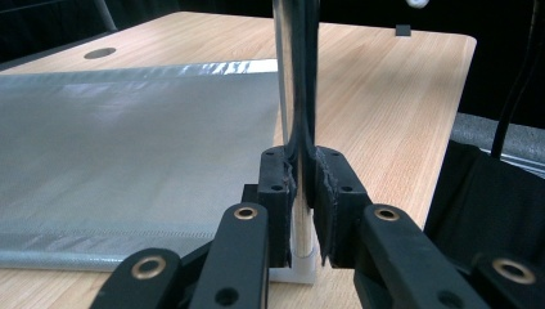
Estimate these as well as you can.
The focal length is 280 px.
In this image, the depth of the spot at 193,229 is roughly 17 cm.
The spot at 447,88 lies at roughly 28 cm from the camera.
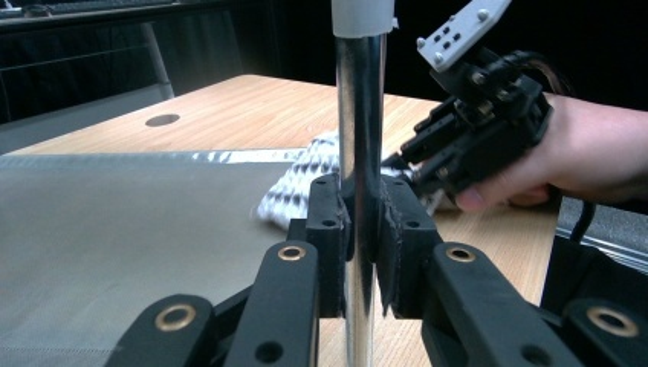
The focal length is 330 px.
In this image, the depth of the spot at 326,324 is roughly 20 cm.
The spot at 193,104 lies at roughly 56 cm from the camera.
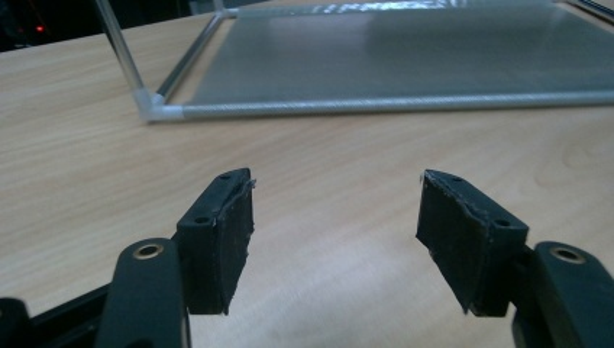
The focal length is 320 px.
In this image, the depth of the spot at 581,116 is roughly 24 cm.
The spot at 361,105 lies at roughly 25 cm from the camera.
